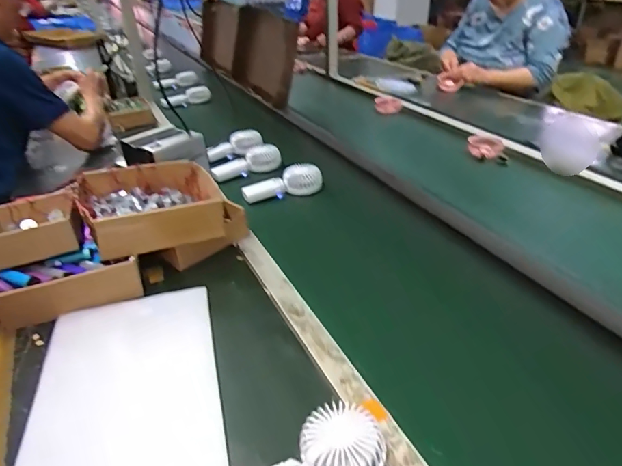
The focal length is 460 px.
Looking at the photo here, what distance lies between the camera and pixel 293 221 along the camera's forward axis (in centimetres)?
98.7

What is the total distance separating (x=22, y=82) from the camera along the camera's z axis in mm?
1052

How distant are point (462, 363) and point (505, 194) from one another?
548 millimetres

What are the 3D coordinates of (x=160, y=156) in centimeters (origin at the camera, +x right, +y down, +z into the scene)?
(-29.2, -15.0, 89.5)

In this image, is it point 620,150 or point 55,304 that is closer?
point 55,304

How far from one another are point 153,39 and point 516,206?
1977 mm

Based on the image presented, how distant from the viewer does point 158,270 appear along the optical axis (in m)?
0.763

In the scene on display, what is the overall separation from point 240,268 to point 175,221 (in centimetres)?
13.4

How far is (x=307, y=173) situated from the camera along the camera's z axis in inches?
40.52

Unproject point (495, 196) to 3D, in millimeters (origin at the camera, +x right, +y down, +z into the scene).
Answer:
(437, -87, 1091)

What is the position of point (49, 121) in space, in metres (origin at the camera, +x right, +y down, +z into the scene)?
(-0.639, -0.273, 1.124)

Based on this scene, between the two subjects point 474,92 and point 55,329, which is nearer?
point 55,329

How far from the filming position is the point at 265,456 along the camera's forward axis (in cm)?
50.3

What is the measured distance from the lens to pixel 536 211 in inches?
39.02

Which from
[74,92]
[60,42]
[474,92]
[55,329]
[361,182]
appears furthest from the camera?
[60,42]

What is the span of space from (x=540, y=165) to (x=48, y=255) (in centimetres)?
103.0

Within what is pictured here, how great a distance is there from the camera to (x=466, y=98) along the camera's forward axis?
1.697 m

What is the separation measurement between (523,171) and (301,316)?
711 millimetres

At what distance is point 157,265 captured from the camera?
762 mm

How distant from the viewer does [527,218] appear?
3.251 feet

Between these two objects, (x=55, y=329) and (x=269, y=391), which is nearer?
(x=269, y=391)

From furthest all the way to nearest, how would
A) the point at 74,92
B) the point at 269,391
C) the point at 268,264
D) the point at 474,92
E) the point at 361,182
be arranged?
the point at 474,92 > the point at 74,92 > the point at 361,182 > the point at 268,264 > the point at 269,391

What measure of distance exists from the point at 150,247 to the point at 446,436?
0.520 metres
